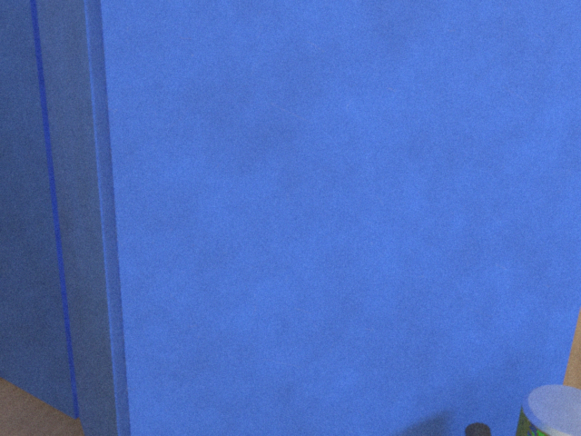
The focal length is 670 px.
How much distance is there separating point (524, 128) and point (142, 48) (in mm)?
301

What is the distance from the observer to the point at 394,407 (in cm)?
56.5

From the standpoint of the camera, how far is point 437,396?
1.919 feet

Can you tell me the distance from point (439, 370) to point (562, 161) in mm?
201

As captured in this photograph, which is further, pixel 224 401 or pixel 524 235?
pixel 524 235

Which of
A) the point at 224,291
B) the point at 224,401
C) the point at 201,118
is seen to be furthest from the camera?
the point at 224,401

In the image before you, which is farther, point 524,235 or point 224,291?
point 524,235

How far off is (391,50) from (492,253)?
0.205 m

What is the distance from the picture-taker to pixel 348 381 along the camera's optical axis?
0.529m

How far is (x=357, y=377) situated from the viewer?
20.96 inches

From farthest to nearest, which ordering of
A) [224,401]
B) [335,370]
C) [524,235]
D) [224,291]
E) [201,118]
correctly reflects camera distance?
[524,235] > [335,370] > [224,401] > [224,291] > [201,118]

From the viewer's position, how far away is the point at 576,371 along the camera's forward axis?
785mm

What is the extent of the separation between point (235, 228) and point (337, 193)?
7.6cm

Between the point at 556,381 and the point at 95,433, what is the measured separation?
43.4 centimetres

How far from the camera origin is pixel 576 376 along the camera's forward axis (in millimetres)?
777

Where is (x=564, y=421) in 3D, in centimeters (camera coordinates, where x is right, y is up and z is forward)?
(21.6, -16.1, 53.1)

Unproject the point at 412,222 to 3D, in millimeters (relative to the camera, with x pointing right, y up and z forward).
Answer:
(91, -3, 499)

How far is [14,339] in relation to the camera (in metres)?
0.692

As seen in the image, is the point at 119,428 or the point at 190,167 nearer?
the point at 190,167

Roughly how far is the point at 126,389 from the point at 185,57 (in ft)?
0.719

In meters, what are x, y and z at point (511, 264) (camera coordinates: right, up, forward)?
(0.186, -0.039, 0.566)

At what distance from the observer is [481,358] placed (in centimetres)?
59.3

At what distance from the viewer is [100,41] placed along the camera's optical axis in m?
0.358
